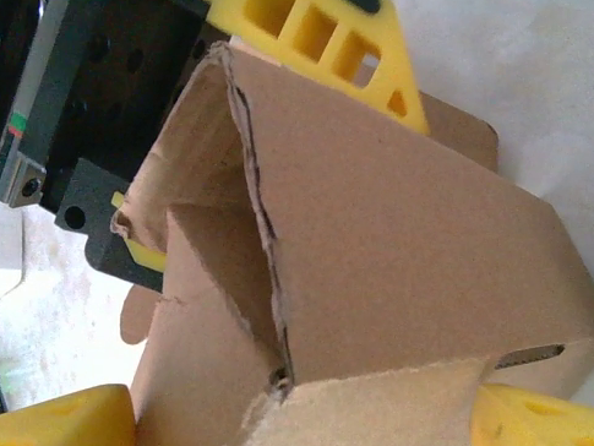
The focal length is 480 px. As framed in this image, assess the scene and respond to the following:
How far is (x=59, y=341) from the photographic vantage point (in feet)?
1.466

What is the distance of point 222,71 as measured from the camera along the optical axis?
0.082 meters

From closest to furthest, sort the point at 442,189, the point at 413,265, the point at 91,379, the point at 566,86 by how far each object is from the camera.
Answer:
the point at 413,265, the point at 442,189, the point at 566,86, the point at 91,379

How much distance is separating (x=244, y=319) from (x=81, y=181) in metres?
0.076

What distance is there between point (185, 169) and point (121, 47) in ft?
0.147

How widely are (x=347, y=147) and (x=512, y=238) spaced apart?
0.063 m

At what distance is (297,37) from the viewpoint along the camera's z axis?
109 millimetres

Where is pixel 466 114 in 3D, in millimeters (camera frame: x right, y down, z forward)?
(64, -41, 183)

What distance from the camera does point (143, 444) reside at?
91mm

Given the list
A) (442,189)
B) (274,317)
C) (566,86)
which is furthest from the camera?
(566,86)

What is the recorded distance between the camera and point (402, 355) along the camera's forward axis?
7.4 cm

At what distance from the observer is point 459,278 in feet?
0.314

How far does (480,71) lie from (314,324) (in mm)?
171

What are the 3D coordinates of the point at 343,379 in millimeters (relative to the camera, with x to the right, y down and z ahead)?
(6, 21, 65)

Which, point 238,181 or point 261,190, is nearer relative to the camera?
point 261,190

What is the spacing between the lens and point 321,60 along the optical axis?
113 millimetres

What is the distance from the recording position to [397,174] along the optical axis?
0.318 feet

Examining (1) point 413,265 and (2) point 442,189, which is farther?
(2) point 442,189

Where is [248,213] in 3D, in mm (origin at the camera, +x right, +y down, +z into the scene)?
(-10, -2, 103)

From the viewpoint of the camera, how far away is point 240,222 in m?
0.099

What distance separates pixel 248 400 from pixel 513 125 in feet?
0.547

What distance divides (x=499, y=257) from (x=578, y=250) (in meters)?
0.077

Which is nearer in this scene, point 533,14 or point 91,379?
point 533,14
